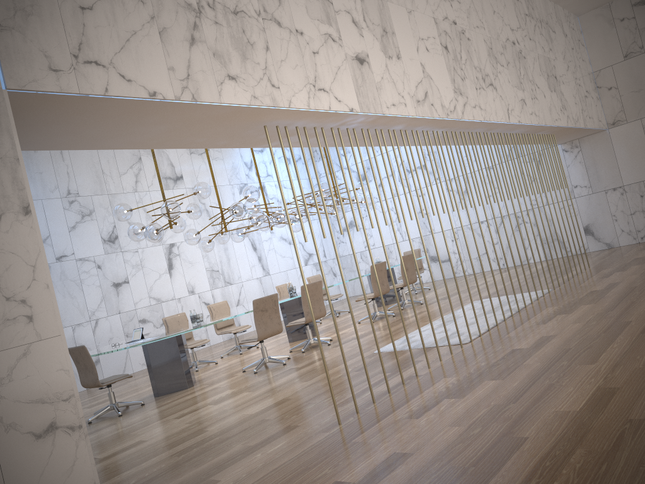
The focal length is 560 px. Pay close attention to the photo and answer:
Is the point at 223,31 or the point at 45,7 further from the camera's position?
the point at 223,31

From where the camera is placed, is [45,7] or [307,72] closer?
[45,7]

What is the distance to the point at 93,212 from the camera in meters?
11.5

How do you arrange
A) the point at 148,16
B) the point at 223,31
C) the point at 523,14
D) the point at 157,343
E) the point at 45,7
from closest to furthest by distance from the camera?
the point at 45,7 → the point at 148,16 → the point at 223,31 → the point at 157,343 → the point at 523,14

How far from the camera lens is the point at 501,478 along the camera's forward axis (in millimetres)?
2824

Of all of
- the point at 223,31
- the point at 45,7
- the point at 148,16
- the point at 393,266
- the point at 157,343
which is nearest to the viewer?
the point at 45,7

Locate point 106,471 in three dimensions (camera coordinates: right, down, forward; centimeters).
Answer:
(-184, 195, 475)

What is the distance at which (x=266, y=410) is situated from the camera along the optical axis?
546cm

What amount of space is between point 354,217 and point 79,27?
2.75 meters

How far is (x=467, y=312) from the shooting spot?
8.21m

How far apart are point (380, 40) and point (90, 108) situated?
324 centimetres

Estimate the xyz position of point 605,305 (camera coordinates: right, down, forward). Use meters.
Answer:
(3.23, 0.72, 6.38)

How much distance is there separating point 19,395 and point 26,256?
2.11ft

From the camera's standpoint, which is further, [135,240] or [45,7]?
[135,240]

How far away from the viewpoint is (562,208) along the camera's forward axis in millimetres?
12696

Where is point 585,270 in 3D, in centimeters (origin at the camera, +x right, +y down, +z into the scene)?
(455, 50, 967)

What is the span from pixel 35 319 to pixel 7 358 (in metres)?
0.21

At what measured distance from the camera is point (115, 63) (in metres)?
3.26

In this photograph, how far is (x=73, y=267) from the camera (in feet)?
35.9

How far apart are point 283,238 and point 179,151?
3703 mm

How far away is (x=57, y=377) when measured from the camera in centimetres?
266

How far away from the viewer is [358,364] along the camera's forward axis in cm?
656

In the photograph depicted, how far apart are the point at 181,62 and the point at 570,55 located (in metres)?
9.52
